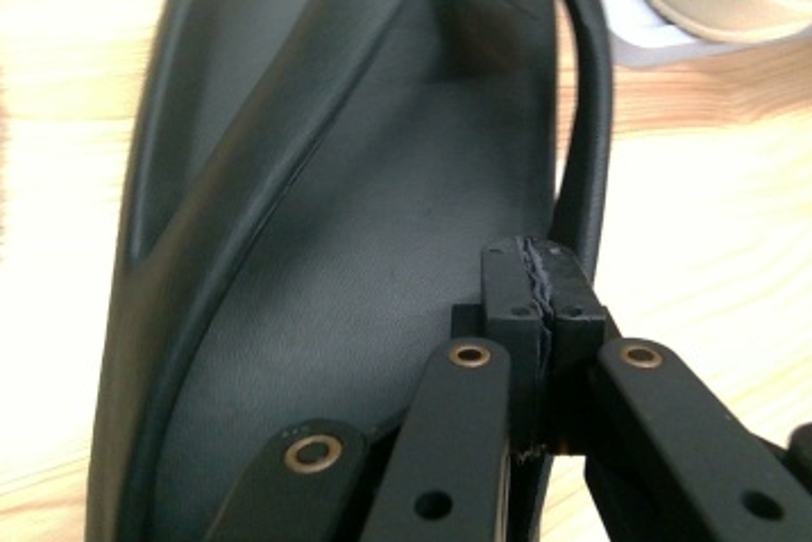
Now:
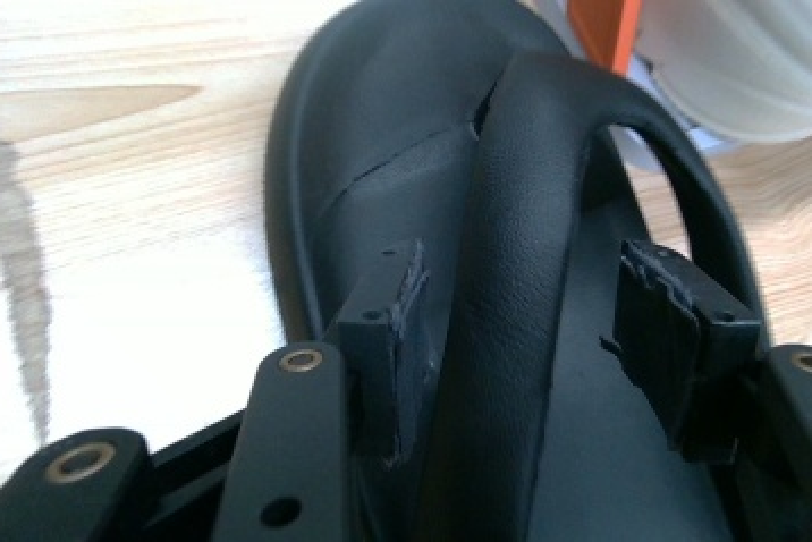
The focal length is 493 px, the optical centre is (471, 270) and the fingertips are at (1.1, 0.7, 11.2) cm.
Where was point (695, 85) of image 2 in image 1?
out of view
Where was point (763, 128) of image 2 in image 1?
[734, 22]
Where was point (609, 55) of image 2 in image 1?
out of view
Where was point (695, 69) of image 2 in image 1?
out of view
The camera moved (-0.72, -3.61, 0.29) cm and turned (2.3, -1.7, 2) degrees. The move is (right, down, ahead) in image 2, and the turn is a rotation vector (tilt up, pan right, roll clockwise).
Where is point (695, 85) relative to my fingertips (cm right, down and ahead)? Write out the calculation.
In image 1: out of view, so can't triangulate
Estimated depth ≈ 17.8 cm
Right of the camera = (x - centre x) · depth / focal length = (695 - 471) · 17.8 / 493 = 8.1 cm
Down from the camera = (y - centre y) · depth / focal length = (85 - 270) · 17.8 / 493 = -6.7 cm
Offset = (right, down, depth) - fingertips = (8.1, -6.7, 17.8) - (1.1, 0.7, 11.2) = (7.0, -7.4, 6.6) cm
If I closed now, would that point be between the fingertips? no
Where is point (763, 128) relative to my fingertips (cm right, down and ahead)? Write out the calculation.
In image 1: (734, 22)
Lens distortion: small
Without the rotation = (734, 22) rotated by (-2.3, 1.7, -2) degrees = (739, 33)
Parallax in y = 33 - 128 = -95 px
Pixels from centre = 33 - 270 = -237 px
Depth = (focal length · move down - pixels from centre · move ahead) / parallax = (493 · (-3.61) - (-237) · 0.29) / (-95) = (-1779.73 - (-68.73)) / (-95) = -1711 / (-95) = 18.0 cm
Right of the camera ≈ 10.8 cm
Down from the camera ≈ -5.3 cm
Offset = (right, down, depth) - fingertips = (10.8, -5.3, 18.0) - (1.1, 0.7, 11.2) = (9.7, -6.0, 6.8) cm
If I closed now, would that point be between the fingertips? no
